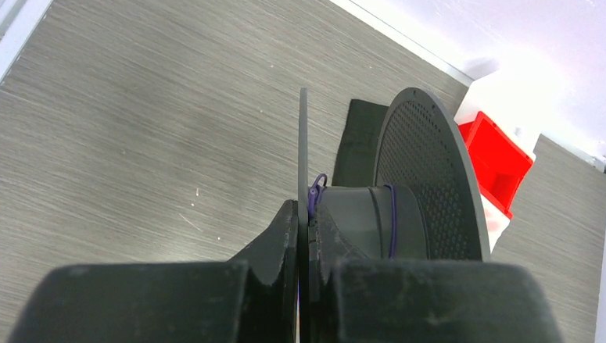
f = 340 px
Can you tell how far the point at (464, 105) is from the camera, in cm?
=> That's 61.5 cm.
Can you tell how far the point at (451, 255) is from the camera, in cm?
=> That's 13.6 cm.
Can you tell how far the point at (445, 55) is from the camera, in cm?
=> That's 62.7 cm.
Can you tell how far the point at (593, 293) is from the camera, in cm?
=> That's 71.3 cm.
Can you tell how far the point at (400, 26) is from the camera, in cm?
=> That's 59.7 cm.
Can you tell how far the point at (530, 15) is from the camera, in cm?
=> That's 49.7 cm.
